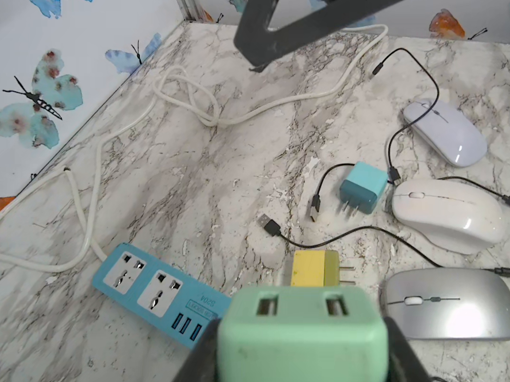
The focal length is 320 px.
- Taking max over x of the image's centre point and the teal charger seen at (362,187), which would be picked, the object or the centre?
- the object
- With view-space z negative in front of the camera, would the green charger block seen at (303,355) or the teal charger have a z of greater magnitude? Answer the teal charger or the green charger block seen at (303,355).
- the teal charger
